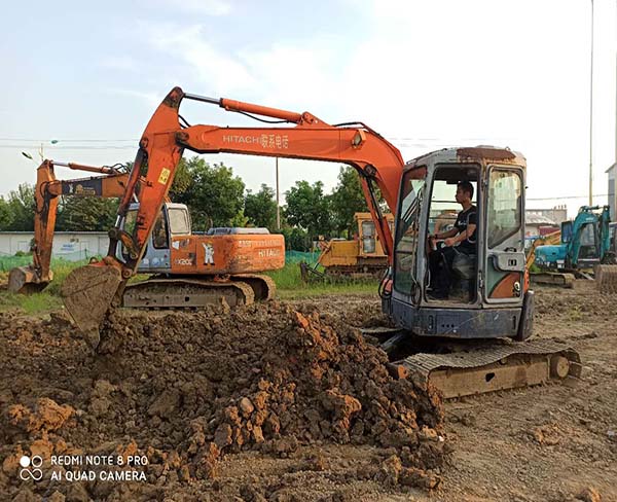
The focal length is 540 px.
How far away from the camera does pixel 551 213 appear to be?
74500mm

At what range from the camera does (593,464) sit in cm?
400

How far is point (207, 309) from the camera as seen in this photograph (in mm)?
9891

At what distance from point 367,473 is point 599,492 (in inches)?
60.8

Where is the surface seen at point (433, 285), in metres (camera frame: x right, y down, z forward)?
(1.30, 0.36, 5.58)

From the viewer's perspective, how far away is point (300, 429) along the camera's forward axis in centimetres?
425

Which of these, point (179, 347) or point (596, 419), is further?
point (179, 347)

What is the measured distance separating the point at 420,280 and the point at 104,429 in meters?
3.21

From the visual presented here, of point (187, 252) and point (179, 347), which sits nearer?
point (179, 347)

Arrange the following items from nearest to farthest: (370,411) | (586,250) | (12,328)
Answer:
(370,411)
(12,328)
(586,250)

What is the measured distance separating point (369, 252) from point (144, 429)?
12.5m

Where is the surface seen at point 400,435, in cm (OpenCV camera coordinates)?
(71, 142, 413)

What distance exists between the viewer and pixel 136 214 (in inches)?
240

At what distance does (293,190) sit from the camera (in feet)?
116

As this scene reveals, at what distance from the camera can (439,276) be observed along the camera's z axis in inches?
221

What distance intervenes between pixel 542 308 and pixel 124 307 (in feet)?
29.9

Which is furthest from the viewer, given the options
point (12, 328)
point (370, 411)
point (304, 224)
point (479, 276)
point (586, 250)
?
point (304, 224)

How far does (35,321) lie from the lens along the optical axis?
959cm

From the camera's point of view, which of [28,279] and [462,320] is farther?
[28,279]

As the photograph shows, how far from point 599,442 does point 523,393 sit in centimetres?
121

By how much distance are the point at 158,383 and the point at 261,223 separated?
3124 centimetres

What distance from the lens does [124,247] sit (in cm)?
584

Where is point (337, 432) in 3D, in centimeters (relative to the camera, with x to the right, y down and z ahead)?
(23, 143, 423)
